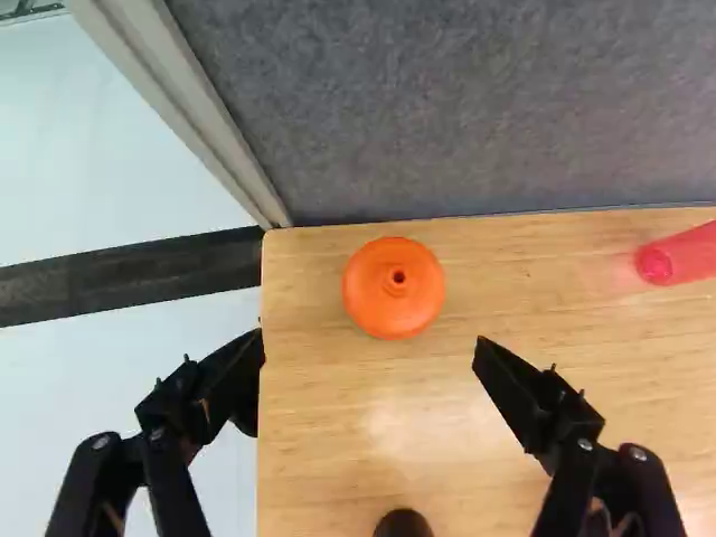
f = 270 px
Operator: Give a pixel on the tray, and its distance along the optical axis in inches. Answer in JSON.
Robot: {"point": null, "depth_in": null}
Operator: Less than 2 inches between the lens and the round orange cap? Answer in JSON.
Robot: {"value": false}
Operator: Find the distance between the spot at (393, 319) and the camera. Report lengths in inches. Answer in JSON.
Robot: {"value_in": 6.5}
